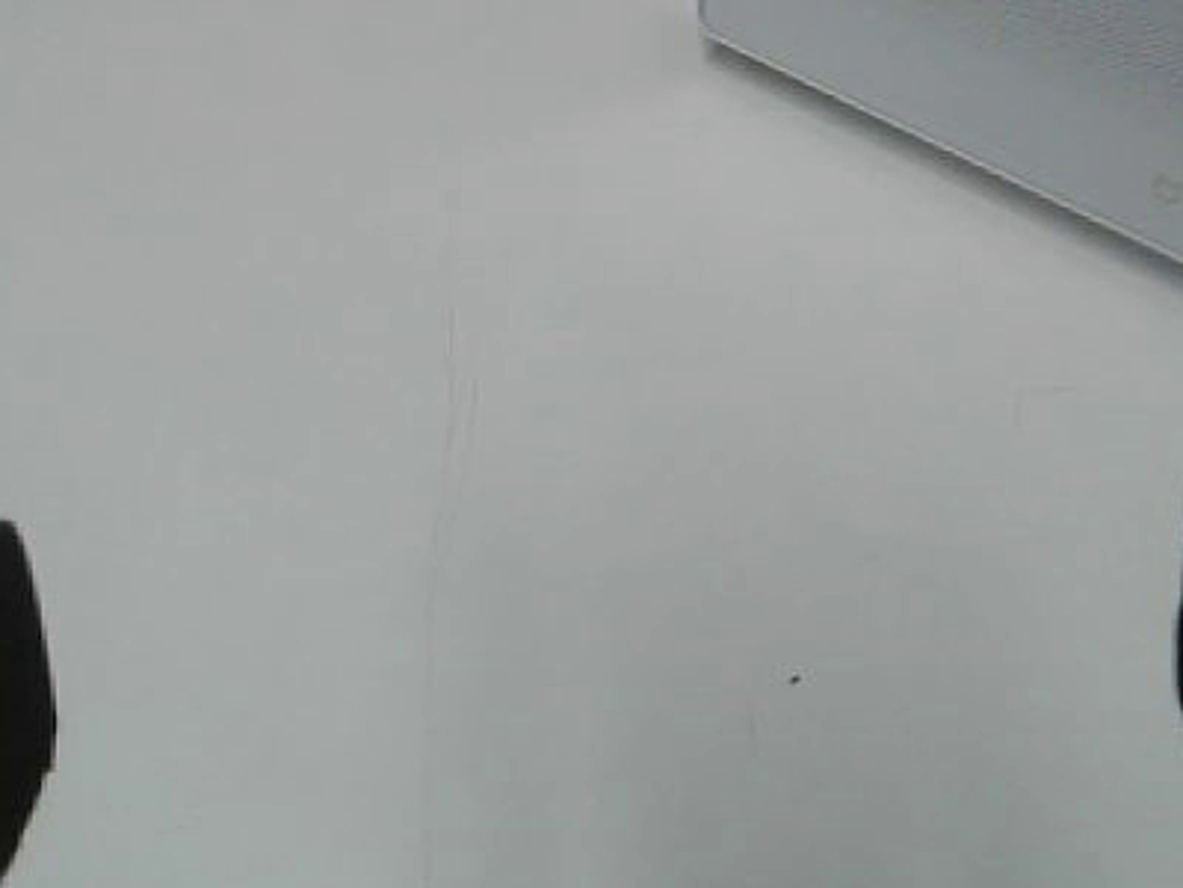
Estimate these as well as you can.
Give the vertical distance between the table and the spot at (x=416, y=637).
About 0.0 centimetres
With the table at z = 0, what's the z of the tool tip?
About 23.9 centimetres
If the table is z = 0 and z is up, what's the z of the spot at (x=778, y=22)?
About 3.9 centimetres
